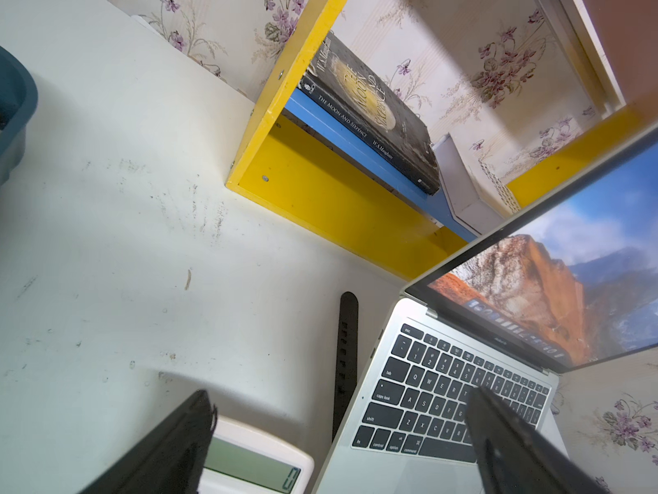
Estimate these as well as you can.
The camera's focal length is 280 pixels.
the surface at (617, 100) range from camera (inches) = 17.5
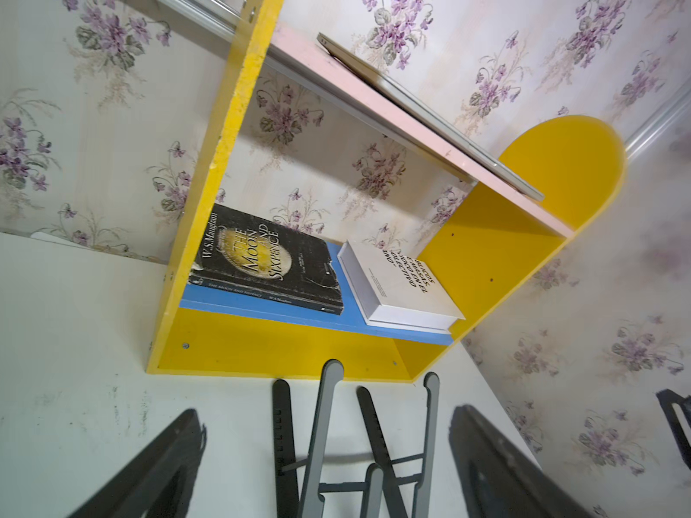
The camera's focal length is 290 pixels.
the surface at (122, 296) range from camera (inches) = 16.9
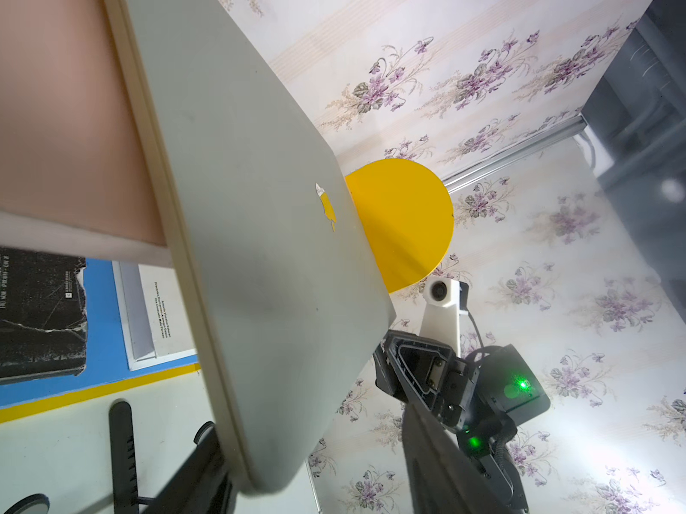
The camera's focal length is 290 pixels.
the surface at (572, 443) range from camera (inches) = 28.0
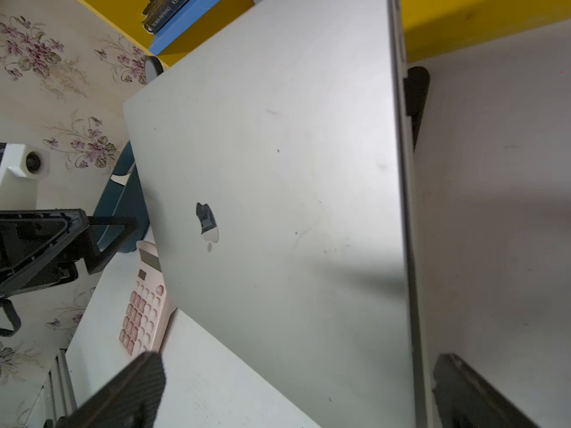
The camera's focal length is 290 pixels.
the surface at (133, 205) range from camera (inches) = 21.2
